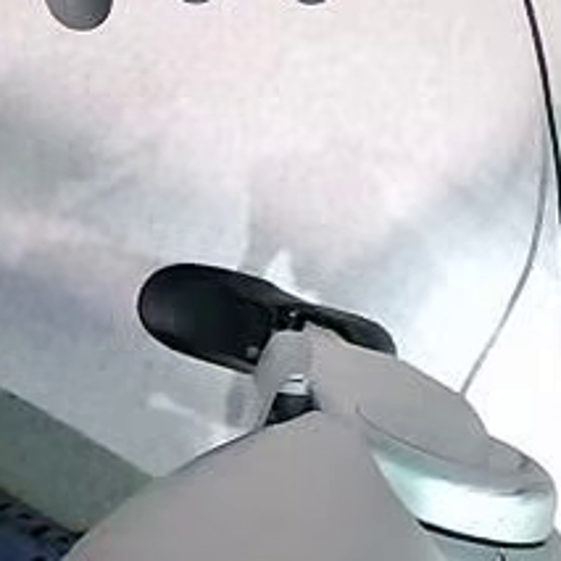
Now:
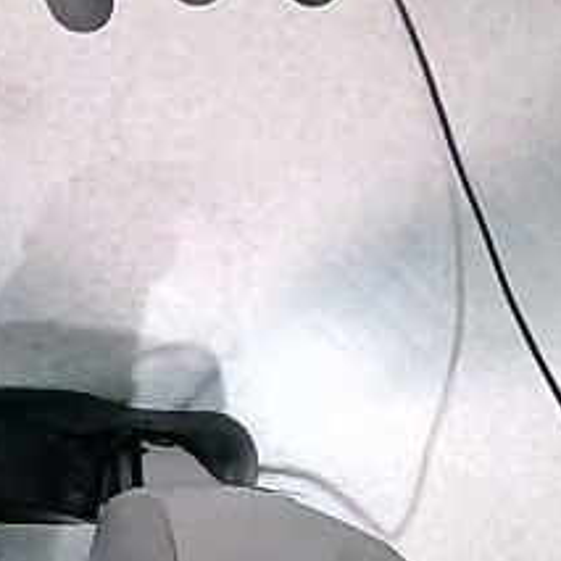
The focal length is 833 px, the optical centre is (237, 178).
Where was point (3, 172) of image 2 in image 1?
[194, 124]
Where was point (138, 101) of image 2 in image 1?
[296, 60]
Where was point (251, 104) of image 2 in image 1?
[391, 55]
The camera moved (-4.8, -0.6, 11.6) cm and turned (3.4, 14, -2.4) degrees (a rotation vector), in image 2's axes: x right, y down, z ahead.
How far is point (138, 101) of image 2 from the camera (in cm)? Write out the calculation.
Same point in image 1: (296, 60)
Lens distortion: small
Corrected for the turn = (296, 60) rotated by (-3.4, -14, 2.4) degrees = (95, 107)
Disparity in x = 95 - 138 = -43 px
Pixels from centre = 95 - 237 = -142 px
Depth = (focal length * move right - pixels from centre * move ahead) / disparity = (833 * (-4.8) - (-142) * 11.6) / (-43) = (-3998.4 - (-1647.2)) / (-43) = -2351.2 / (-43) = 54.7 cm
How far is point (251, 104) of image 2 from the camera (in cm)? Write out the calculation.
Same point in image 1: (391, 55)
Lens distortion: small
Corrected for the turn = (391, 55) rotated by (-3.4, -14, 2.4) degrees = (189, 109)
Disparity in x = 189 - 251 = -62 px
Pixels from centre = 189 - 237 = -48 px
Depth = (focal length * move right - pixels from centre * move ahead) / disparity = (833 * (-4.8) - (-48) * 11.6) / (-62) = (-3998.4 - (-556.8)) / (-62) = -3441.6 / (-62) = 55.5 cm
